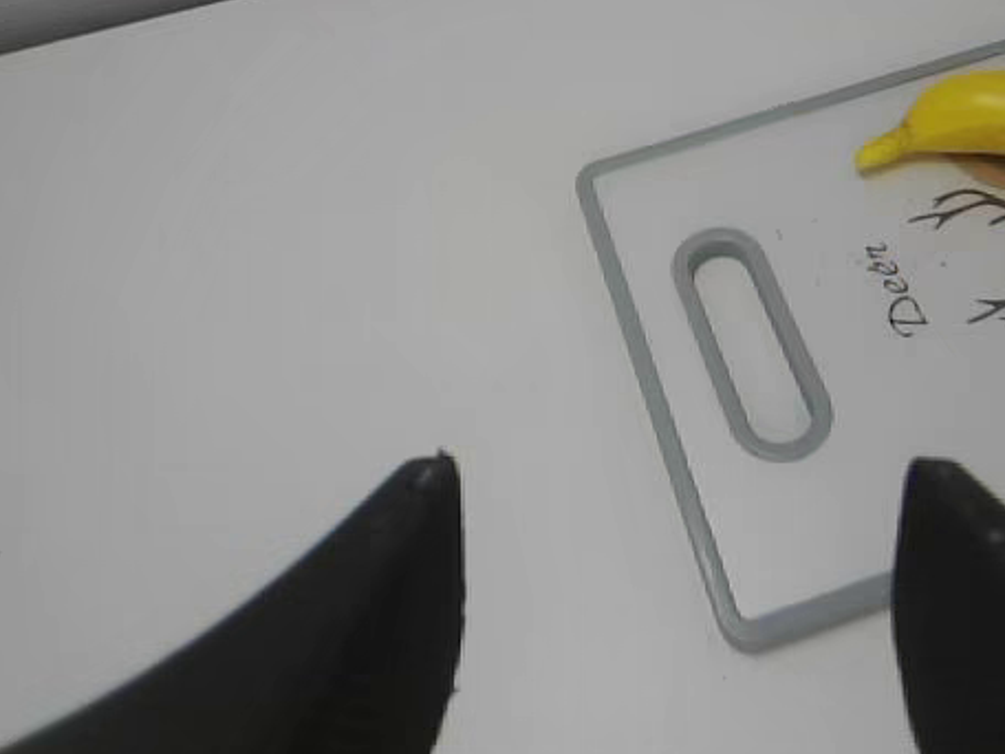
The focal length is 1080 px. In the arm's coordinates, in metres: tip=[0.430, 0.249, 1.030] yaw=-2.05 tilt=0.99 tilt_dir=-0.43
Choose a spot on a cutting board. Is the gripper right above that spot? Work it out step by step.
Cutting board: pixel (831, 325)
Where the gripper would land: below the image
Gap right in the image ≈ 0.046 m
Gap up in the image ≈ 0.189 m
Image right, in the arm's axes = (cos(yaw), sin(yaw)) = (cos(-2.05), sin(-2.05)) = (-0.461, -0.887)
Image up, in the arm's axes = (-sin(yaw), cos(yaw)) = (0.887, -0.461)
Move = gap right · image right + gap up · image up = 0.046 · (-0.461, -0.887) + 0.189 · (0.887, -0.461) = (0.146, -0.128) m
Target = tip + move = (0.430, 0.249) + (0.146, -0.128) = (0.576, 0.121) m
Length of the move = √(0.146² + (-0.128)²) = 0.194 m
Lined up (within 0.02 m)? 0.194 ≥ 0.02, so no
